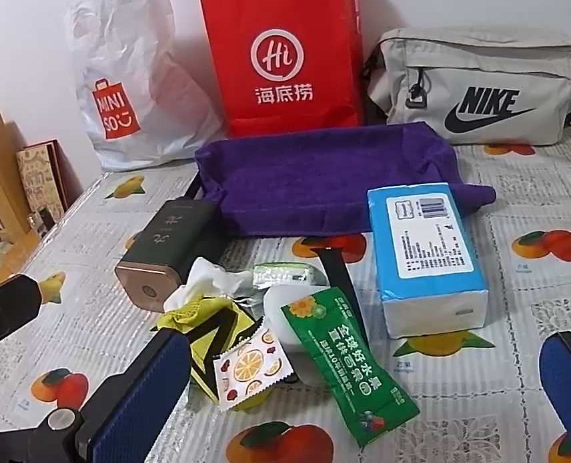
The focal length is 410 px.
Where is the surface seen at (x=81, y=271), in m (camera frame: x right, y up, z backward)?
(-0.282, -0.055, -0.511)

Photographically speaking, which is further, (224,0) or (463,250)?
(224,0)

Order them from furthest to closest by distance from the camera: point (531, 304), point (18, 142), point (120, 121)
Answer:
point (18, 142)
point (120, 121)
point (531, 304)

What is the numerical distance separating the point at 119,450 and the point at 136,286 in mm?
356

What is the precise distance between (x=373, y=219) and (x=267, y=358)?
0.577 ft

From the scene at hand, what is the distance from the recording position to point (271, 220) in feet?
1.551

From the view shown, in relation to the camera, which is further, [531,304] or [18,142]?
[18,142]

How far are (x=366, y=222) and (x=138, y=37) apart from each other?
441 millimetres

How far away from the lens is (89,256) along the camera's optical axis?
21.08 inches

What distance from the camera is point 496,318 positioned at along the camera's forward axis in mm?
333

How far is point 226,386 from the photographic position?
0.298m

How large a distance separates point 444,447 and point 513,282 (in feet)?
0.614

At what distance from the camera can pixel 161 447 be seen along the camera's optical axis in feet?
0.987

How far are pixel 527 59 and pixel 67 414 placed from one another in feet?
2.162

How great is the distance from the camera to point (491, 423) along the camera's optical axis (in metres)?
0.256

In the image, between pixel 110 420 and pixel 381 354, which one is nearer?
pixel 110 420

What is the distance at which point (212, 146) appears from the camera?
0.639 metres

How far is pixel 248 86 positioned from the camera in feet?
2.088

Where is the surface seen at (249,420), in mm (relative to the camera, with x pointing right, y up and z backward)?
(-34, -153, -310)

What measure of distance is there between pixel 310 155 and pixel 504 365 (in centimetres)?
42.7

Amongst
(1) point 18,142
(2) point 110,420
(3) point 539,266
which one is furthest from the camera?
(1) point 18,142

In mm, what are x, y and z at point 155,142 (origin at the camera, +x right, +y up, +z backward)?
(-223, 145, -656)

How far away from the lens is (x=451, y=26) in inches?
22.82
